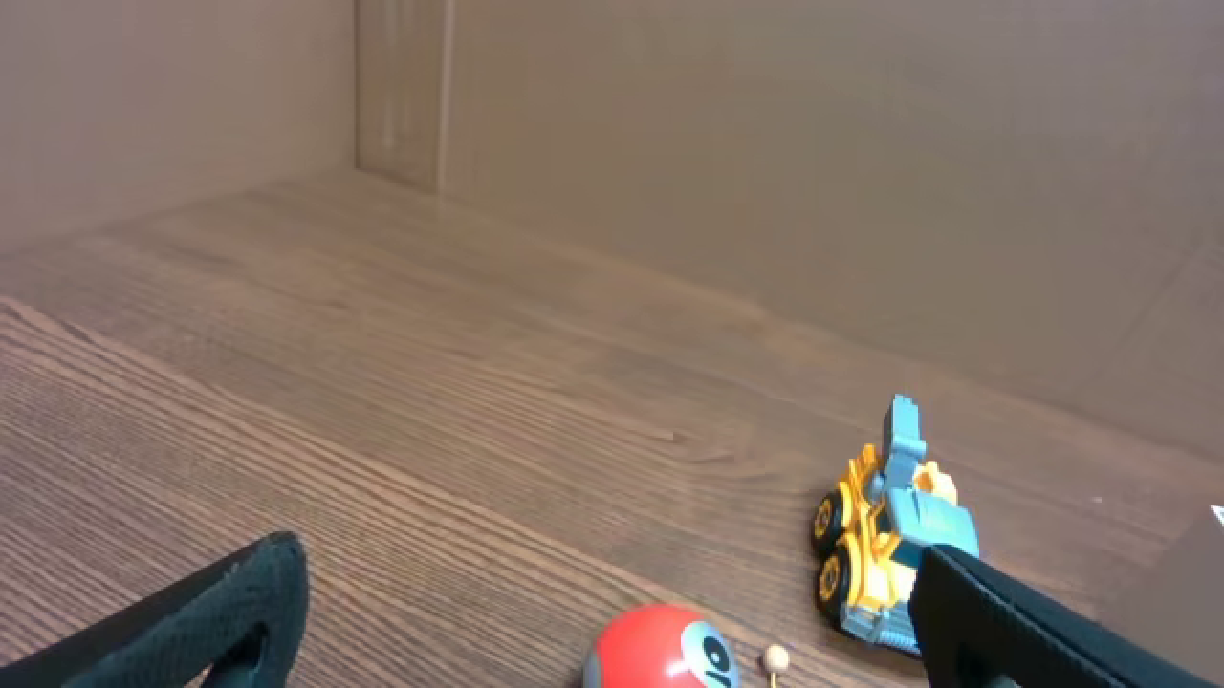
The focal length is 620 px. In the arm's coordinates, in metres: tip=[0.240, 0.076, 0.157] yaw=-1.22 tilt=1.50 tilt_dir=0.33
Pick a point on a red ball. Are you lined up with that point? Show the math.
Red ball: at (662, 648)
Where the gripper would land if lowered straight down: below the image
Offset right in the image ≈ 0.043 m
Offset up in the image ≈ 0.067 m
Image right, in the arm's axes = (cos(yaw), sin(yaw)) = (cos(-1.22), sin(-1.22)) = (0.344, -0.939)
Image up, in the arm's axes = (-sin(yaw), cos(yaw)) = (0.939, 0.344)
Move = offset right × image right + offset up × image up = 0.043 × (0.344, -0.939) + 0.067 × (0.939, 0.344) = (0.078, -0.017) m
Target = tip + move = (0.240, 0.076) + (0.078, -0.017) = (0.318, 0.059) m
Length of the move = √(0.078² + (-0.017)²) = 0.080 m
Lined up (within 0.02 m)? 0.080 ≥ 0.02, so no
